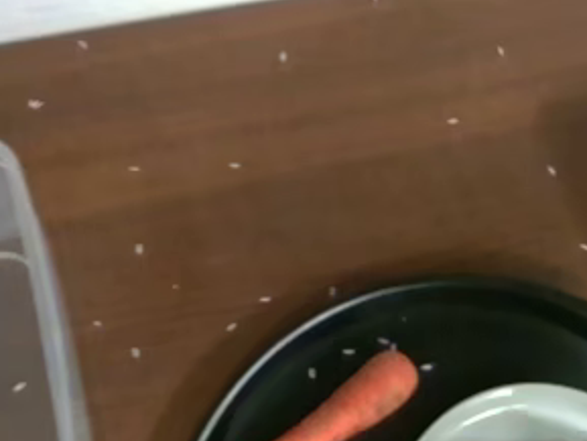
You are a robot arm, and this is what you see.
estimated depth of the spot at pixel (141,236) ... 43.8 cm
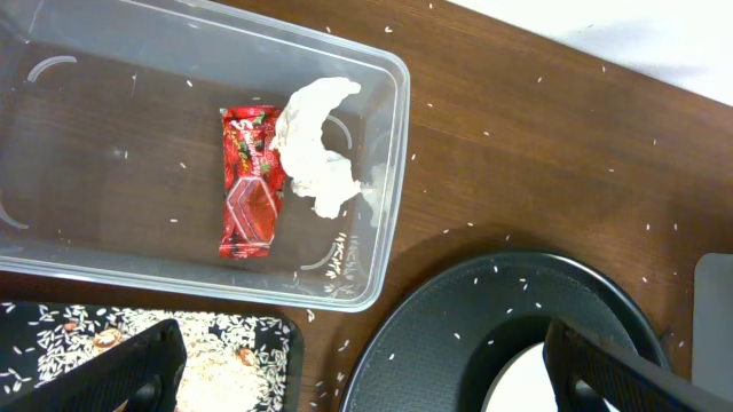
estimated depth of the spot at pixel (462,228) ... 37.6 cm
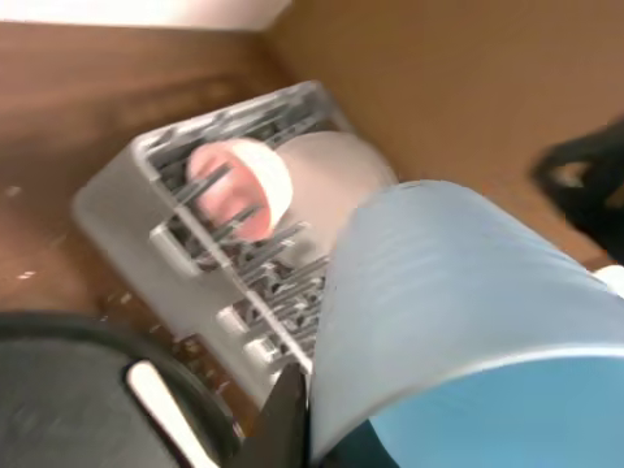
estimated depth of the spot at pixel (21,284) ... 33.5 cm
